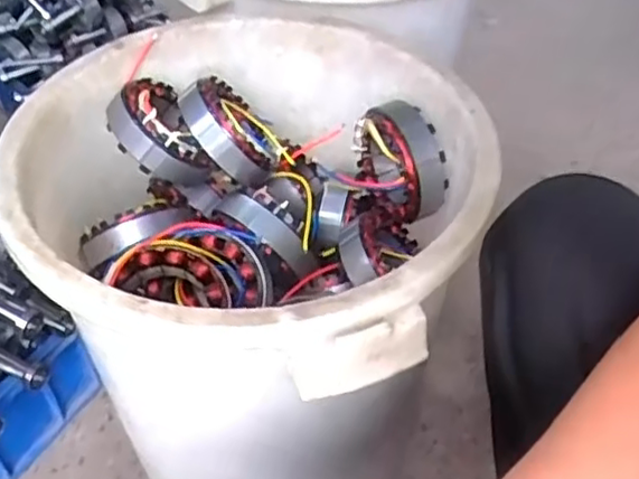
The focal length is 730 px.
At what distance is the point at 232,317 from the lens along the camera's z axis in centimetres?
47.0

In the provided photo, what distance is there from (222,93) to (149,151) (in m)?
0.11

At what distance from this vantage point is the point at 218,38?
761 mm

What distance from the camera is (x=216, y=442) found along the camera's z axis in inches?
24.47

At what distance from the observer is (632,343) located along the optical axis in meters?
0.41

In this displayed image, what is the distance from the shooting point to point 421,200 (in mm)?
676

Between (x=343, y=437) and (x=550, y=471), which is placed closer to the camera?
(x=550, y=471)

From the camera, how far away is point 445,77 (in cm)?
65.7

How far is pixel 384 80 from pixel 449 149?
0.11 m

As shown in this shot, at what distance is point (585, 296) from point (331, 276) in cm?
23.3

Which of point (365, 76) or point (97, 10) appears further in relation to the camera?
point (97, 10)

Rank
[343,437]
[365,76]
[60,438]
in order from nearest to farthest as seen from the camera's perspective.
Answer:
[343,437], [365,76], [60,438]

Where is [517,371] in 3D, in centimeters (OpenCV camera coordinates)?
(15.5, 10.3, 57.0)

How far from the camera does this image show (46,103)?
634mm

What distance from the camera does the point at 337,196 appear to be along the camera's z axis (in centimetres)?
75.3

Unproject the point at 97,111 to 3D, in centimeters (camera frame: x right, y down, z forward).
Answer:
(-21.8, -12.6, 71.3)

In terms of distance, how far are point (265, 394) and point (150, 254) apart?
0.572ft

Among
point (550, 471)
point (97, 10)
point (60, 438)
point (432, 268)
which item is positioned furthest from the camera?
point (97, 10)

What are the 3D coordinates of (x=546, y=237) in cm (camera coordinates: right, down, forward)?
(16.7, -0.1, 53.5)

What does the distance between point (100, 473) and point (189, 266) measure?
0.40 m

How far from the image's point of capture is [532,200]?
1.760ft

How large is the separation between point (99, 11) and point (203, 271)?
0.75 meters

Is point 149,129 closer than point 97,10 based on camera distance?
Yes
